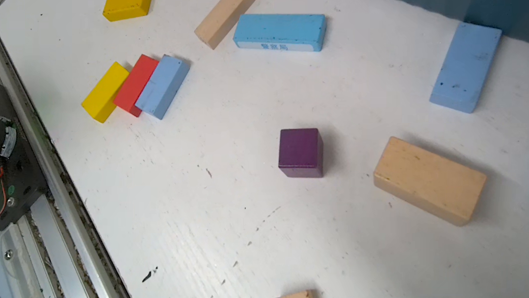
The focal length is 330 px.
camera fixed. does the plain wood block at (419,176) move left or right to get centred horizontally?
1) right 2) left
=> 2
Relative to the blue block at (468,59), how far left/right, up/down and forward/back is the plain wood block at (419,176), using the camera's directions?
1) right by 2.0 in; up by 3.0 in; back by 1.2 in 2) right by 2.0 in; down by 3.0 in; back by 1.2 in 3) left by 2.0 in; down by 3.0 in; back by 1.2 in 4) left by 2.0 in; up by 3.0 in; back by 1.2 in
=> 3
